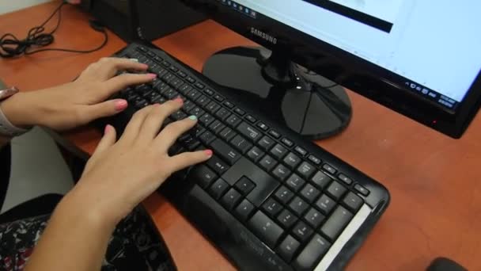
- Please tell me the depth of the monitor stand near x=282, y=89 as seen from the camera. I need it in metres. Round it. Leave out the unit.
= 0.63
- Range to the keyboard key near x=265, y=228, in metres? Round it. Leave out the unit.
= 0.45
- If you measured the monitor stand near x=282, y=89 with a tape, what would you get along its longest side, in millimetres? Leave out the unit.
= 206
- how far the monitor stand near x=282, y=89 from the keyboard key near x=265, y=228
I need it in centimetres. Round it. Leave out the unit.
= 24
